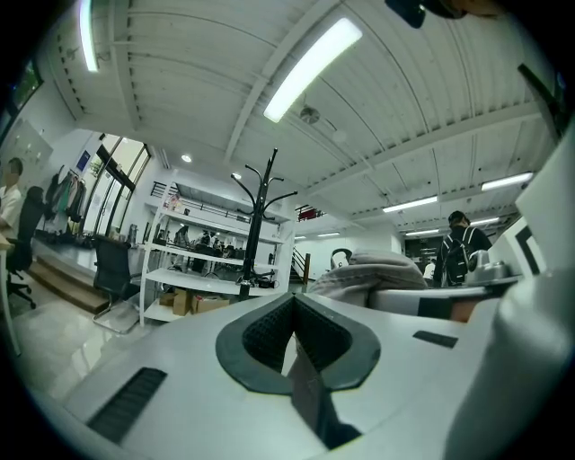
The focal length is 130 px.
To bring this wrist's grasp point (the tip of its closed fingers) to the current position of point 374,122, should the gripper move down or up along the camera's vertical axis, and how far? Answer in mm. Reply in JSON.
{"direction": "up", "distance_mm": 1377}

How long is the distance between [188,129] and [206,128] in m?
0.354

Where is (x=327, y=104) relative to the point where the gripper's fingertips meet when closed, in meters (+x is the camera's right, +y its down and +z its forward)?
(0.431, -1.481, 1.093)

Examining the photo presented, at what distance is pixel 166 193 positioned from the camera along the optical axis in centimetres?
125.8

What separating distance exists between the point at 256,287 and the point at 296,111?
2.470 metres

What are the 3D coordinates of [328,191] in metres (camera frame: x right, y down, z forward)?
(0.934, -0.879, 3.103)

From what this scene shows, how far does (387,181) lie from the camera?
2.279 metres

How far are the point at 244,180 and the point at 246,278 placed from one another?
2657 millimetres

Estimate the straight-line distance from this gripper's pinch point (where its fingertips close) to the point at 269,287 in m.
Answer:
2.202

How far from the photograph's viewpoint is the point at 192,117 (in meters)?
1.381

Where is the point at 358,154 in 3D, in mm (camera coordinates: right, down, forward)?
(942, -1010, 1580)

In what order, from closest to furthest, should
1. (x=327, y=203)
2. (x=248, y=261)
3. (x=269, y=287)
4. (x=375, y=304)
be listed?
(x=375, y=304) < (x=248, y=261) < (x=269, y=287) < (x=327, y=203)

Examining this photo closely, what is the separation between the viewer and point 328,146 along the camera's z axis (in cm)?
182.9

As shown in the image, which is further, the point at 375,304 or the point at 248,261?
the point at 248,261

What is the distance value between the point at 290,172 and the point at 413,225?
15.397ft

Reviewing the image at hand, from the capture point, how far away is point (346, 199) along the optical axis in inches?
129.09

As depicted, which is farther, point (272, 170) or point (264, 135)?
point (272, 170)

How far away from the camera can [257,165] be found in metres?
2.522

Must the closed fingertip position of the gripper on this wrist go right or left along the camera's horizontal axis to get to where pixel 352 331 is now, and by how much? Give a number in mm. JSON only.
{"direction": "right", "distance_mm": 22}

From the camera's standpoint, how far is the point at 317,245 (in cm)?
543.6

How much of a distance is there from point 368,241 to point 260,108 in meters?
4.734

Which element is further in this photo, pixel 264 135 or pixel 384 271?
pixel 264 135

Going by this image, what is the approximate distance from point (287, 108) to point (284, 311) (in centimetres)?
155.3

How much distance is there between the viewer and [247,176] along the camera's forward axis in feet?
8.804

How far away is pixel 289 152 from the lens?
2.091m

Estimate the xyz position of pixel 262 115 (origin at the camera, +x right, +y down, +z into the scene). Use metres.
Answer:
(-0.344, -1.478, 1.448)

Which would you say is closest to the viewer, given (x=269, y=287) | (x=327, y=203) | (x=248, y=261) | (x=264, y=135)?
(x=248, y=261)
